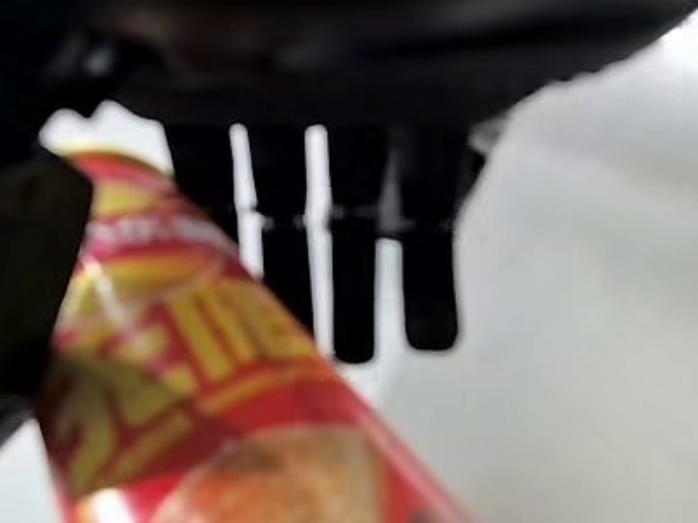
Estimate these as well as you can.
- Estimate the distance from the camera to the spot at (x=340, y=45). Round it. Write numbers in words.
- Five centimetres
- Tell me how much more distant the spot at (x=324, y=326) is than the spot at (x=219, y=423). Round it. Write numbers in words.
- Seven centimetres
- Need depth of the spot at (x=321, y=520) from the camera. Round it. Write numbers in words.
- Seven centimetres
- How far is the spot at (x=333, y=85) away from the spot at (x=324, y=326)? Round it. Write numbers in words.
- Nine centimetres
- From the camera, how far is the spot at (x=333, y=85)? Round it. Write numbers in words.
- Six centimetres
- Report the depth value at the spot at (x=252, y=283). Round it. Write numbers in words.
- Nine centimetres
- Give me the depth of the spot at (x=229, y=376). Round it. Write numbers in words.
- Eight centimetres
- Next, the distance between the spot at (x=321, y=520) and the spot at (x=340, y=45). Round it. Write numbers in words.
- Six centimetres
